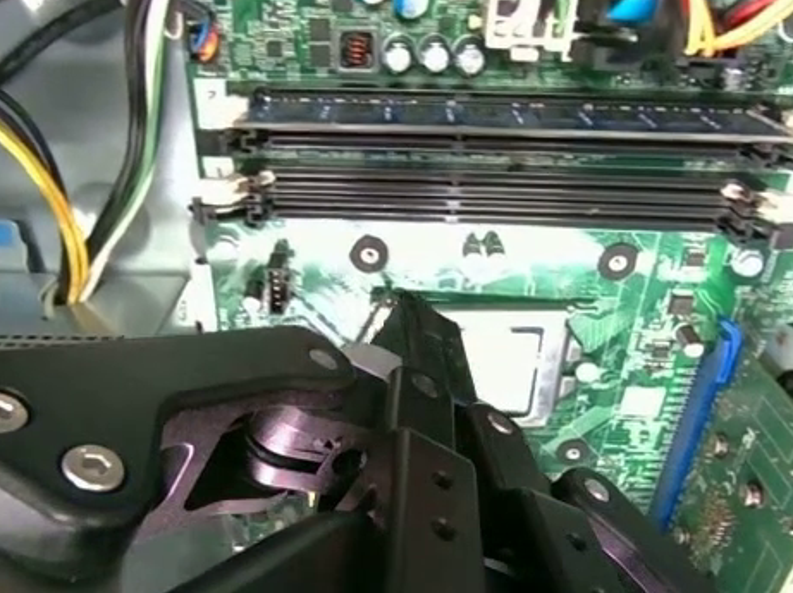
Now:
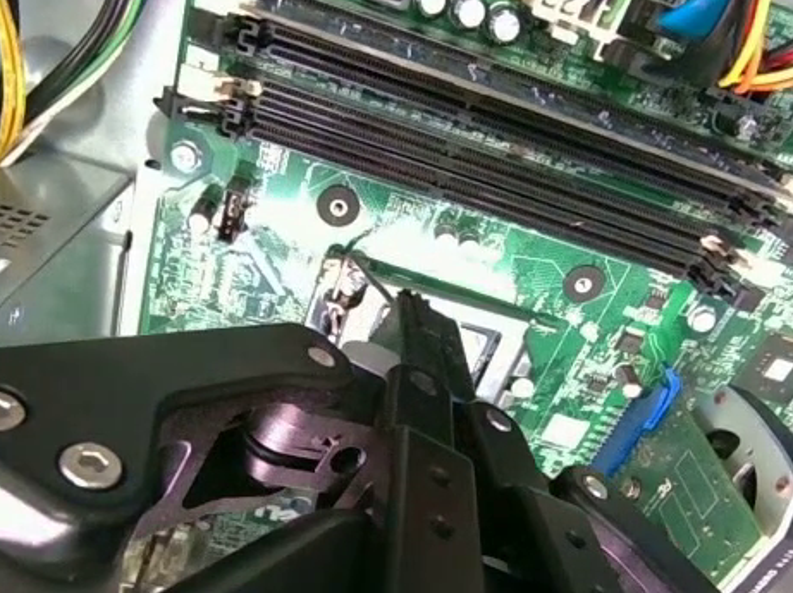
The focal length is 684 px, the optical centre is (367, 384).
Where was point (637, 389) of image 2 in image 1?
[699, 347]
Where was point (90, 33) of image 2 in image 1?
[123, 170]
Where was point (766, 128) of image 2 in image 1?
[757, 68]
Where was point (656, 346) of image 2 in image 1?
[709, 300]
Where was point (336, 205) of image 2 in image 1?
[367, 253]
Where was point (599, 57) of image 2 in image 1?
[567, 58]
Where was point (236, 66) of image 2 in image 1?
[248, 163]
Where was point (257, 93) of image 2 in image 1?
[271, 181]
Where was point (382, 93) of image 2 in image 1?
[379, 148]
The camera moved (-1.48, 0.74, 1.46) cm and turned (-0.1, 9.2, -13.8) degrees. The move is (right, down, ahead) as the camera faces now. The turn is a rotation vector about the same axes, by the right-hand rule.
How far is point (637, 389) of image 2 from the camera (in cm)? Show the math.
Match in image 1: (699, 347)
Lens distortion: small
Corrected for the turn = (699, 347) rotated by (0.1, -9.2, 13.8) degrees = (572, 411)
Parallax in x = 572 − 637 = -65 px
Pixels from centre = 572 − 367 = 205 px
Depth = (focal length × move right − pixels from centre × move ahead) ÷ parallax = (684 × (-1.48) − 205 × 1.46) ÷ (-65) = (-1012.32 − 299.3) ÷ (-65) = -1311.62 ÷ (-65) = 20.2 cm
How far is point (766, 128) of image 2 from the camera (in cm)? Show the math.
Match in image 1: (757, 68)
Lens distortion: small
Corrected for the turn = (757, 68) rotated by (0.1, -9.2, 13.8) degrees = (681, 173)
Parallax in x = 681 − 766 = -85 px
Pixels from centre = 681 − 367 = 314 px
Depth = (focal length × move right − pixels from centre × move ahead) ÷ parallax = (684 × (-1.48) − 314 × 1.46) ÷ (-85) = (-1012.32 − 458.44) ÷ (-85) = -1470.76 ÷ (-85) = 17.3 cm
